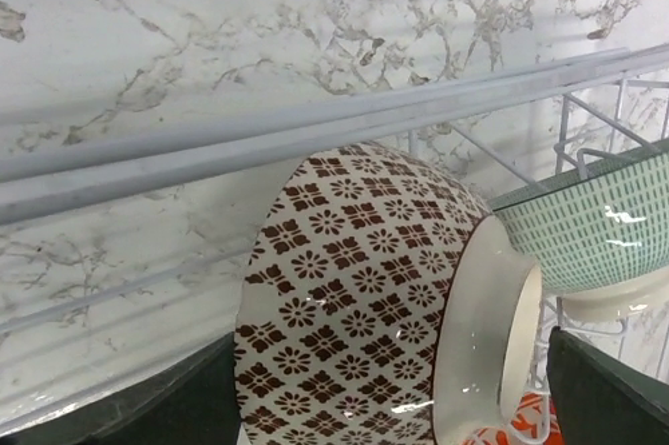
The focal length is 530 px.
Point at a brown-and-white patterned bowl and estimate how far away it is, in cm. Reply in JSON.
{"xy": [387, 318], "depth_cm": 12.2}
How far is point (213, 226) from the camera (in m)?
0.19
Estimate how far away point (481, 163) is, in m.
0.28
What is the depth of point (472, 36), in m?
0.25
